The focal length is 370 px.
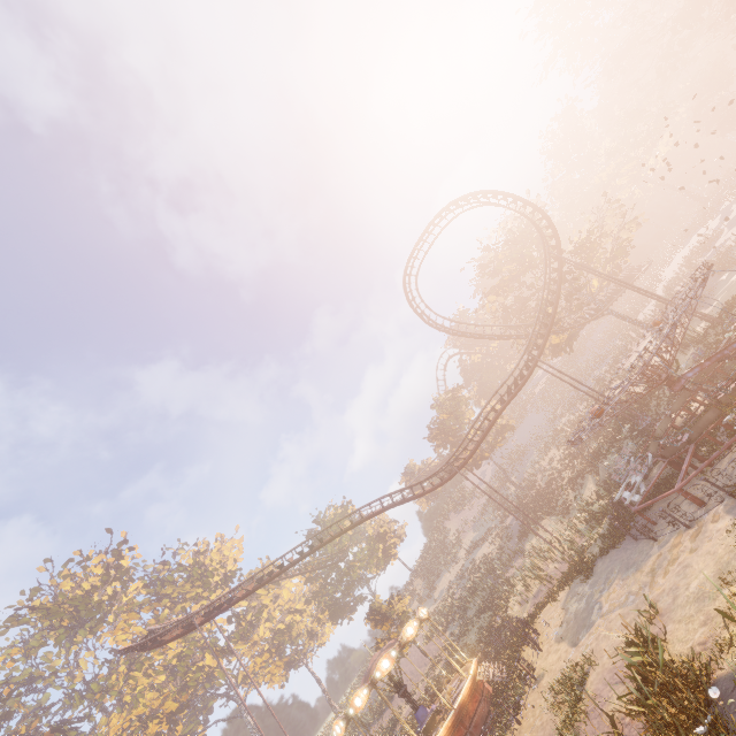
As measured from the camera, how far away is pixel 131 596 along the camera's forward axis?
171ft

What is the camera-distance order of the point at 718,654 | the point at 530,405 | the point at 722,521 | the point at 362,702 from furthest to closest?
the point at 530,405, the point at 362,702, the point at 722,521, the point at 718,654

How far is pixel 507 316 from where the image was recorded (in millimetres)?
43531

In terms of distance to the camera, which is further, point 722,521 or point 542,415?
point 542,415

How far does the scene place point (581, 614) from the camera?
15.7 metres

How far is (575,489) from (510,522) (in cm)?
1402

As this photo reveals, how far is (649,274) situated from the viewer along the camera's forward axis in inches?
2440

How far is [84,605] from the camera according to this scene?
4472cm

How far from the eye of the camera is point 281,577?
48.2 metres

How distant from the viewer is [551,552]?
2673cm

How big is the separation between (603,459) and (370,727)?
3299cm

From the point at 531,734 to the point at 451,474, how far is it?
56.7 ft

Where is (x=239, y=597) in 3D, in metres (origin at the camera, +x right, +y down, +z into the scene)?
(-9.70, 17.35, 27.83)

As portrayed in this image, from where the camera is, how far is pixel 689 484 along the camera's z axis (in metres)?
15.7

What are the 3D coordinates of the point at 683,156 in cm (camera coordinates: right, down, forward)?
(6203, -4147, 7231)

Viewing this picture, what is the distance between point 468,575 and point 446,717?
28231 mm

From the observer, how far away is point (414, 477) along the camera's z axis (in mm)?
72000

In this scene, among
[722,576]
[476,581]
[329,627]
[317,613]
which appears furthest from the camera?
[329,627]

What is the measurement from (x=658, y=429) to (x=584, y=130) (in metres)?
60.8

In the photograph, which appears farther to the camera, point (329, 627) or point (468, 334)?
point (329, 627)

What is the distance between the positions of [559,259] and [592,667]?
2573 centimetres

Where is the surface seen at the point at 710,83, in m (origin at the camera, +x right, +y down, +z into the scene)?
(49.16, -40.90, 52.88)
